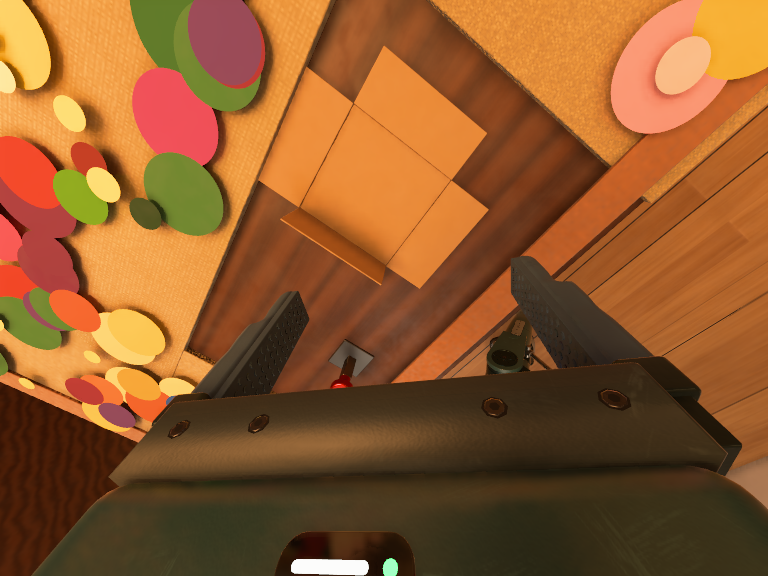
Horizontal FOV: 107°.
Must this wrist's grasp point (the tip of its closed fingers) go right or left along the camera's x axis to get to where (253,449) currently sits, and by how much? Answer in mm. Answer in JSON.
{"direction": "left", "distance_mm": 36}

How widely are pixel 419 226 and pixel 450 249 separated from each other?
5.3 centimetres

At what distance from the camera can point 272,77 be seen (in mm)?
306

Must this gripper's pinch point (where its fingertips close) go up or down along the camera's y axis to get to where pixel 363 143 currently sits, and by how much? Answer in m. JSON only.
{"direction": "up", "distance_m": 0.172}

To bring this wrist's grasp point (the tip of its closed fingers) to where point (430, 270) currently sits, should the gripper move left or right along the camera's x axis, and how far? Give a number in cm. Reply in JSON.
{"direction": "right", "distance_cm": 5.6}

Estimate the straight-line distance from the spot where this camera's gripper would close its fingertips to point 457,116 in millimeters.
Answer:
257

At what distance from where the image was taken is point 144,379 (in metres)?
0.540

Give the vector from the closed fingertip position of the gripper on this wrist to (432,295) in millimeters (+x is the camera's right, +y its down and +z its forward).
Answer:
(63, 9, 270)

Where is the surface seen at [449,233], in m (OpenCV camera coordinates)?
(0.086, -0.071, 0.372)

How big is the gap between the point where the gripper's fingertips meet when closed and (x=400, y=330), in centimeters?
31.3

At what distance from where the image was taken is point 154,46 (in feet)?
0.964

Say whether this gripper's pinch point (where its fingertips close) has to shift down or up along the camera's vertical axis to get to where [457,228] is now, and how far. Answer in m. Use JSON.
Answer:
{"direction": "up", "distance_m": 0.079}

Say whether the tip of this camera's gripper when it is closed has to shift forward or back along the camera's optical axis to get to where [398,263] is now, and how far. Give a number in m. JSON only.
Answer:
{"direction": "forward", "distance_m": 0.246}

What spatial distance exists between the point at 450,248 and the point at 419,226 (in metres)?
0.052

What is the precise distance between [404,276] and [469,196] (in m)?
0.135

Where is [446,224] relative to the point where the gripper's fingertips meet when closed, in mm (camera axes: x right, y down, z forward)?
(71, -84, 214)

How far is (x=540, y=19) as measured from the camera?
264 mm

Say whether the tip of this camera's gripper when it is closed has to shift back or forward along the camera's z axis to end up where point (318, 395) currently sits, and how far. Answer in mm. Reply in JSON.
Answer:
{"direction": "back", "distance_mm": 85}

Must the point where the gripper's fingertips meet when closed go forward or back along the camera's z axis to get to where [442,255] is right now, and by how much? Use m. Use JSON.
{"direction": "forward", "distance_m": 0.234}

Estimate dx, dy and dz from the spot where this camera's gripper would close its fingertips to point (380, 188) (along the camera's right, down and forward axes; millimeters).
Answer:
(-14, -126, 204)
